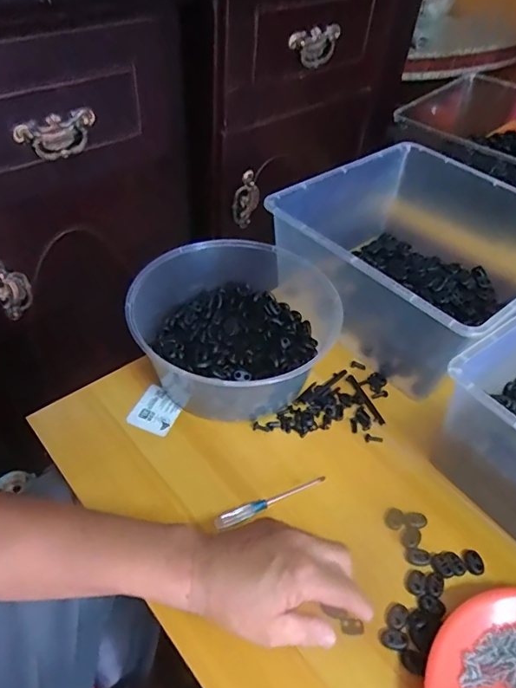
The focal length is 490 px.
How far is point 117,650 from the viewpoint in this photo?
0.599 meters

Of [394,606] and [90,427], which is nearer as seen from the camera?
[394,606]

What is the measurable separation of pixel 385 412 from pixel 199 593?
0.306m

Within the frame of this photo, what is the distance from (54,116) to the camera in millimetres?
513

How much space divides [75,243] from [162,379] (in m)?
0.231

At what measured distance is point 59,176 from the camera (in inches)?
21.92

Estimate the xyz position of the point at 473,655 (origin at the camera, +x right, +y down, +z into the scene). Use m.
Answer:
(0.172, 0.249, 0.380)

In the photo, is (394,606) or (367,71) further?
(367,71)

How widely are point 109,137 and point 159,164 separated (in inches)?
3.10

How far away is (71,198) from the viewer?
23.22 inches

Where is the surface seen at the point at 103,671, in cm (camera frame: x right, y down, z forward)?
(-19.8, 41.9, 59.7)

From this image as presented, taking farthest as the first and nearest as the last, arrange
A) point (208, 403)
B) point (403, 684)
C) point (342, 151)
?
point (342, 151) → point (208, 403) → point (403, 684)

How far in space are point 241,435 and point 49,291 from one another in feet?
1.149

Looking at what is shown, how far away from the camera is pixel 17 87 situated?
47.9 cm

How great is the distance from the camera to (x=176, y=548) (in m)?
0.355

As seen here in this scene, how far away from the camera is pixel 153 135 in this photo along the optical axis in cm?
60.0

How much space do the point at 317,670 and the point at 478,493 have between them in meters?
0.215

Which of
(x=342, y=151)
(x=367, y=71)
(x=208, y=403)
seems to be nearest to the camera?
(x=208, y=403)

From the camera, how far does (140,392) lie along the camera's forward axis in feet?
1.797

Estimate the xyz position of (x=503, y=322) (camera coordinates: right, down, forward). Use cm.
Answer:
(23.2, -1.9, 46.8)

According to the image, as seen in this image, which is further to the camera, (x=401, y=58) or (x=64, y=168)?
(x=401, y=58)

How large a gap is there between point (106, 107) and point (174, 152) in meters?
0.108

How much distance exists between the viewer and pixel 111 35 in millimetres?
512
